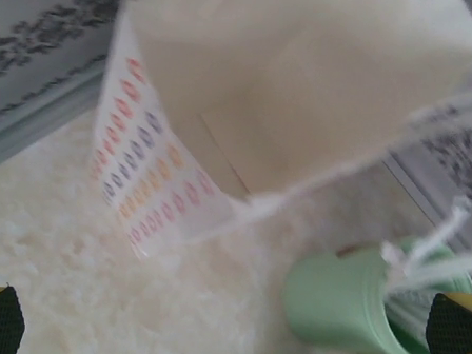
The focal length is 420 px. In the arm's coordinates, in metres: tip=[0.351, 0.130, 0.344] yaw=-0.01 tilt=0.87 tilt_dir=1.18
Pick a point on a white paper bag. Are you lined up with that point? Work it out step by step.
White paper bag: pixel (302, 62)
Where the gripper would land if lowered straight down: (80, 302)
Error right in the picture: about 0.167 m
Error up in the picture: about 0.220 m
Picture right, in the arm's axes = (cos(yaw), sin(yaw)) = (cos(-0.01), sin(-0.01)) = (1.000, -0.010)
Picture up, in the arm's axes = (-sin(yaw), cos(yaw)) = (0.010, 1.000)
Move = error right * picture right + error up * picture up = 0.167 * (1.000, -0.010) + 0.220 * (0.010, 1.000) = (0.169, 0.218) m
Target = tip + move = (0.351, 0.130) + (0.169, 0.218) = (0.520, 0.348) m
Length of the move = sqrt(0.169^2 + 0.218^2) = 0.276 m
Lined up (within 0.02 m)? 0.276 >= 0.02, so no
